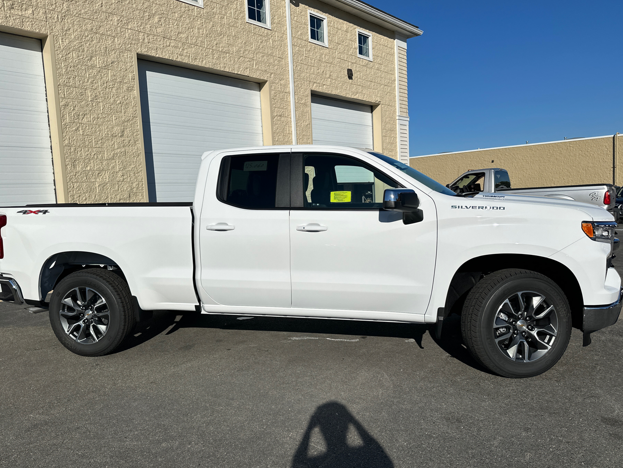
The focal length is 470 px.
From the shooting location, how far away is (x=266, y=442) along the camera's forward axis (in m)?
3.06

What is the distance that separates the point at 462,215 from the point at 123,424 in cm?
305

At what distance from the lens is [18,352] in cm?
503

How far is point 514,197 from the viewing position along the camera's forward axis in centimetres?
420

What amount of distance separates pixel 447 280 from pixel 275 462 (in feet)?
6.74

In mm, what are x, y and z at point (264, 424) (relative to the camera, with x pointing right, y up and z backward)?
(-327, -1331, -3291)

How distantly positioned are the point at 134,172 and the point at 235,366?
21.3 feet

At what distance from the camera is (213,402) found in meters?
3.66

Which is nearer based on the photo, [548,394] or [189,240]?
[548,394]

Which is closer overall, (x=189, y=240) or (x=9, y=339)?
(x=189, y=240)

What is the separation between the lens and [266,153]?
4592 mm

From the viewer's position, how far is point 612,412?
11.0 feet

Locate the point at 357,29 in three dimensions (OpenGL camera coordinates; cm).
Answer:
(147, 653, -1529)

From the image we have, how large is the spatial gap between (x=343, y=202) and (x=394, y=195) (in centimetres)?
56

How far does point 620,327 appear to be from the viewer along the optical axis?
5375 millimetres

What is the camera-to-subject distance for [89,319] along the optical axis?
15.5 ft

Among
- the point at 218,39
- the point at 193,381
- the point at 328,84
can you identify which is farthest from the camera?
the point at 328,84

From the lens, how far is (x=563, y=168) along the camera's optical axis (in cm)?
3512

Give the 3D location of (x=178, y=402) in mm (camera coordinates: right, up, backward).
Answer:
(-1040, -1319, -3671)

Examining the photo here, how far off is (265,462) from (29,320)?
5105 mm

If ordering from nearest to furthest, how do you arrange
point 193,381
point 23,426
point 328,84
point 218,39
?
1. point 23,426
2. point 193,381
3. point 218,39
4. point 328,84

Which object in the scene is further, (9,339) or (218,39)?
(218,39)

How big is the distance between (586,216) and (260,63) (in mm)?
10045
